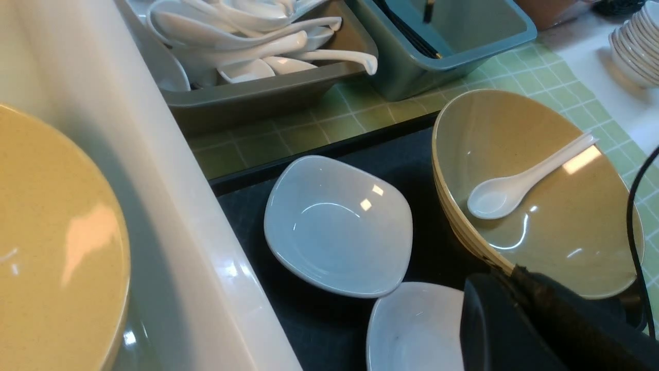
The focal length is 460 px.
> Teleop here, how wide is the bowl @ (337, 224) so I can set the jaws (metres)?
0.129
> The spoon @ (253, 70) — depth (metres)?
0.431
